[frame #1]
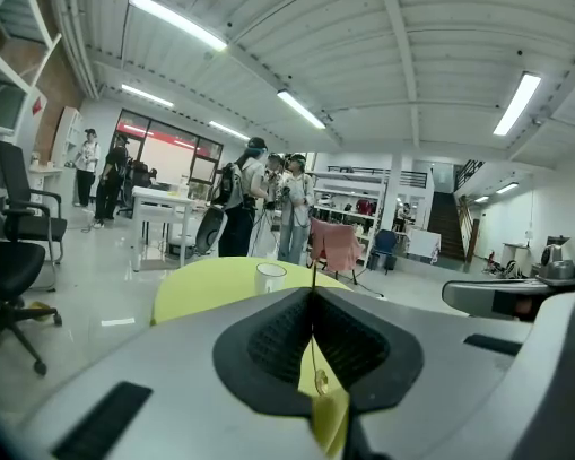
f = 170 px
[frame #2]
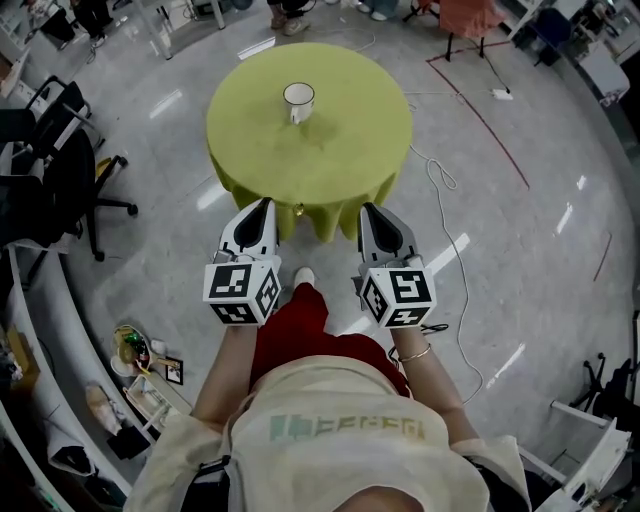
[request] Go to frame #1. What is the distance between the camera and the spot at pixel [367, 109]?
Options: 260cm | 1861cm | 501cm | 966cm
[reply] 260cm
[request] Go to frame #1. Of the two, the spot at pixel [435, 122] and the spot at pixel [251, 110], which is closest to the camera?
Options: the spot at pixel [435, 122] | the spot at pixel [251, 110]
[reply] the spot at pixel [435, 122]
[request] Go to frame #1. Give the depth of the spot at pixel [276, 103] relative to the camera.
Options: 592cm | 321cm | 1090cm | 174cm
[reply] 321cm
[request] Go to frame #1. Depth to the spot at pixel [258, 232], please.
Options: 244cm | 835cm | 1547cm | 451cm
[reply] 244cm
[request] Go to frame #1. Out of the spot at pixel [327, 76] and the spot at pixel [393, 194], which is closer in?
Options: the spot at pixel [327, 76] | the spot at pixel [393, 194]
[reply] the spot at pixel [327, 76]
